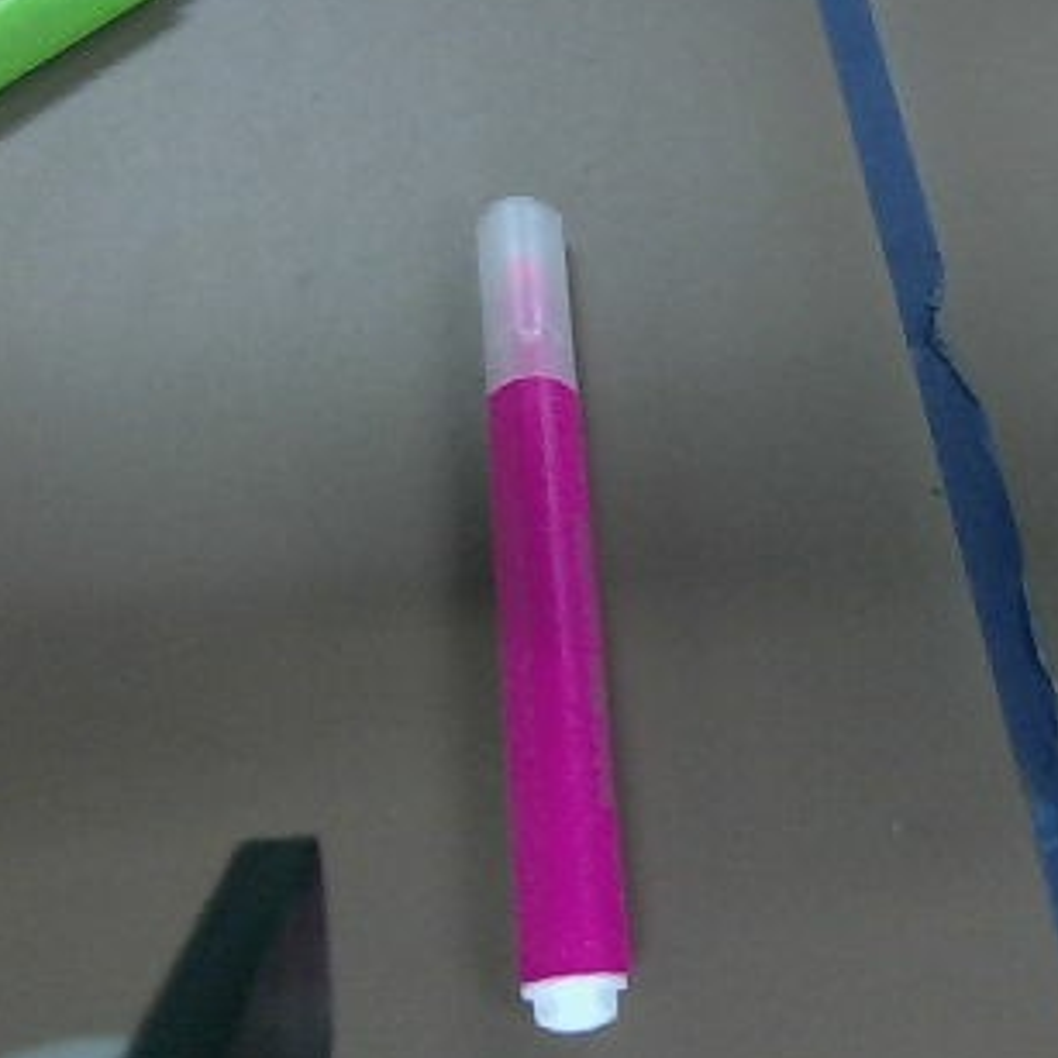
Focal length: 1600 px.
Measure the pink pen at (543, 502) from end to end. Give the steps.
Physical size ≈ 13.4 cm
Edge pixels: (522, 197), (580, 1029)
Size in the image = √((580 - 522)² + (1029 - 197)²) = 834 px
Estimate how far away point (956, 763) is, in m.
0.246
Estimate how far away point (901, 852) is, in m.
0.241
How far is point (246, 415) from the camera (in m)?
0.279
